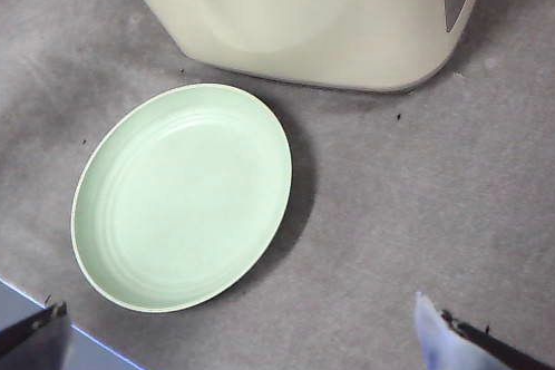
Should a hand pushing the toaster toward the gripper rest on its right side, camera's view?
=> yes
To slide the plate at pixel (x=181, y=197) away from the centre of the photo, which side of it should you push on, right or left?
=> right
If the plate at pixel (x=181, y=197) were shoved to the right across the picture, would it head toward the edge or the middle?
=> the middle
